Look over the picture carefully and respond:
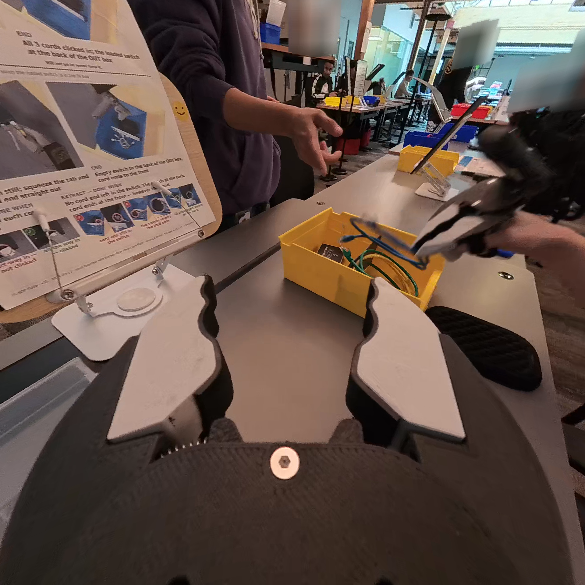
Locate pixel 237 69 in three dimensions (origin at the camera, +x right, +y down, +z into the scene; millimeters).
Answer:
(-118, -478, 526)

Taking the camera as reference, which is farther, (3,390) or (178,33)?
(178,33)

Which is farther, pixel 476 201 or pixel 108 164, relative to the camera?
pixel 476 201

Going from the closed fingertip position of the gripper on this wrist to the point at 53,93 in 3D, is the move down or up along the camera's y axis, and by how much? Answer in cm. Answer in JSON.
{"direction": "up", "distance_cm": 20.3}

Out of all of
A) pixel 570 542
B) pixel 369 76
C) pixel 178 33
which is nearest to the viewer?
pixel 570 542

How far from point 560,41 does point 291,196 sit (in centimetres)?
621.8

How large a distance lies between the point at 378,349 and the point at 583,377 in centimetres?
188.6

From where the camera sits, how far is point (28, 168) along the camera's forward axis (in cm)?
25.3

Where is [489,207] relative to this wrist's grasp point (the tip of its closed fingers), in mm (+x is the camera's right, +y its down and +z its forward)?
(269, -106, 190)

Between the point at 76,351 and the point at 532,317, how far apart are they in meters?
0.840

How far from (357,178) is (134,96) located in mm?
1134

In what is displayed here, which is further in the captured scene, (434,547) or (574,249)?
(574,249)

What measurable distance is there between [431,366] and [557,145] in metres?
2.252

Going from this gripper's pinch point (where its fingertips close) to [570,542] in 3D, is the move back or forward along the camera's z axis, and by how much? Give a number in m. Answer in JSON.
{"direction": "forward", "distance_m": 0.109}

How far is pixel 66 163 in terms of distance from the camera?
10.89 inches

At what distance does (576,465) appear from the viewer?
1.357 ft

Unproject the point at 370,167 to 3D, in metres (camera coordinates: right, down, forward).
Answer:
(0.455, -0.733, 1.441)

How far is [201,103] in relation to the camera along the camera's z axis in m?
0.481

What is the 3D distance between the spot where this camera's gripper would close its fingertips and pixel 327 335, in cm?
31.2

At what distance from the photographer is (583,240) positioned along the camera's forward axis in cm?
33.0

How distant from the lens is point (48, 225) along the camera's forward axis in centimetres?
26.1

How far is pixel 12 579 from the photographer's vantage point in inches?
1.57

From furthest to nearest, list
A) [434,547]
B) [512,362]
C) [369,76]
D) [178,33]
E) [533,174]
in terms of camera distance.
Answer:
[369,76] → [178,33] → [512,362] → [533,174] → [434,547]

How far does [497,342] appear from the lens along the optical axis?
426 millimetres

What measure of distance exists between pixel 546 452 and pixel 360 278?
32.8cm

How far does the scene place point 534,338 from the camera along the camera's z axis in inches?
18.18

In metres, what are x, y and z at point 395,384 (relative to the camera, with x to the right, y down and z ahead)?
(0.029, 0.026, 0.070)
